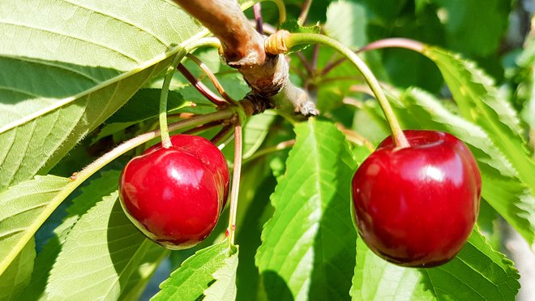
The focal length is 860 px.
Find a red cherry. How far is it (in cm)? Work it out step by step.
Location: (417, 199)
Edge pixels: (386, 259), (451, 135)
Span in the image = √((451 - 386)² + (259 - 135)²) = 140 px
True span ≈ 2.5 cm
Depth = focal length × true span / span in the image = 860 × 2.5 / 140 = 15.4 cm
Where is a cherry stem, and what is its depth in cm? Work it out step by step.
Location: (236, 178)
Edge pixels: (231, 246), (239, 118)
Span in the image = √((239 - 231)² + (246 - 118)²) = 128 px
True span ≈ 2.7 cm
Depth = focal length × true span / span in the image = 860 × 2.7 / 128 = 18.1 cm
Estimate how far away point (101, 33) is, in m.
0.179
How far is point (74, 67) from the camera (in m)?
0.178
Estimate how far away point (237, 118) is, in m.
0.195
